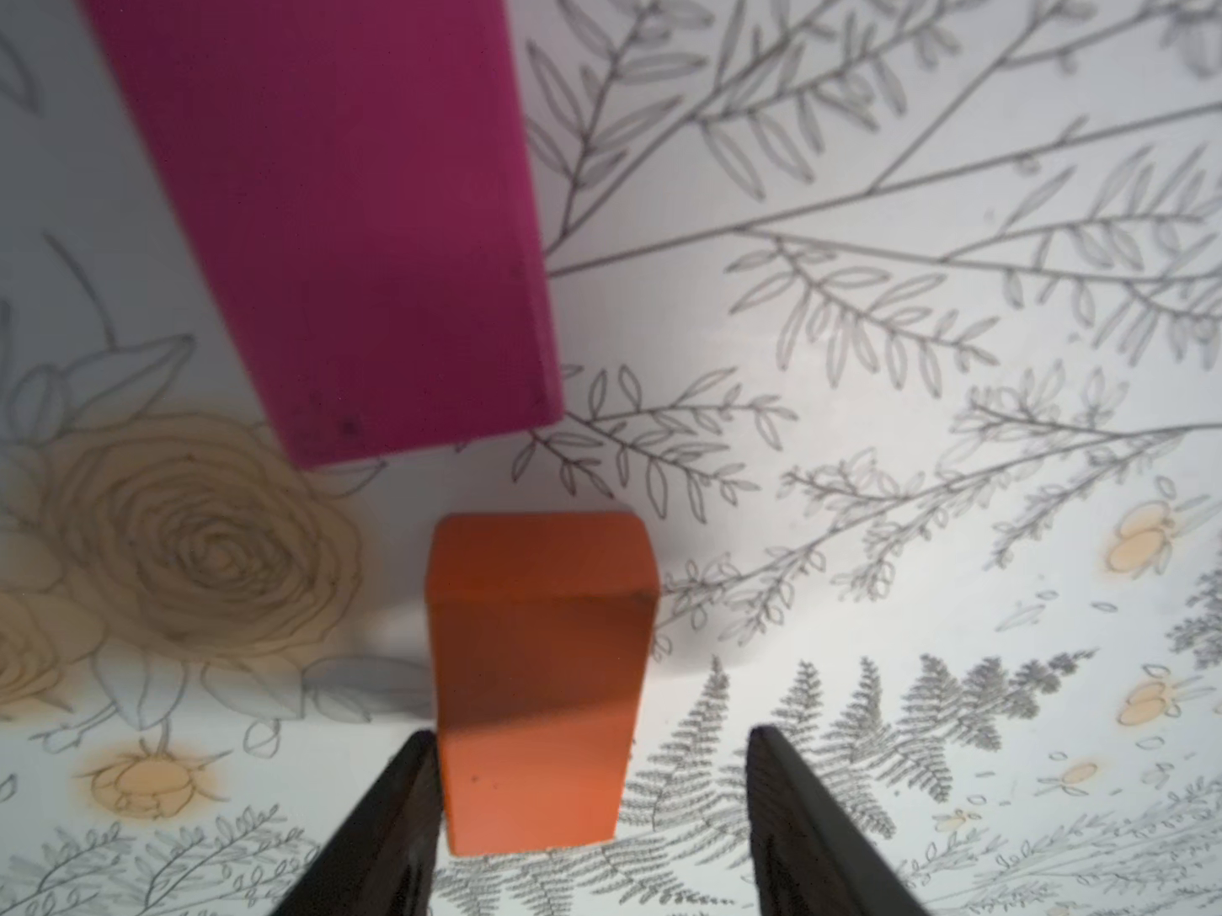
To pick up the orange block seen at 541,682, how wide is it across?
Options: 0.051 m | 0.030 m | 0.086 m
0.030 m
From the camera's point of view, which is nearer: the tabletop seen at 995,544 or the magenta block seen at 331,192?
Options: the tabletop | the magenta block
the magenta block
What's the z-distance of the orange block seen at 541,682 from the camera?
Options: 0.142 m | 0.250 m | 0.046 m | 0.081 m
0.081 m
